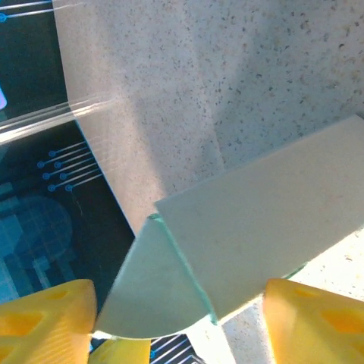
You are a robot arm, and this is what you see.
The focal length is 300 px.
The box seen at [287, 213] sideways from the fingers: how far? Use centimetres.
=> right 3.9
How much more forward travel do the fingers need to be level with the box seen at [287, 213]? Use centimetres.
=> 2.4
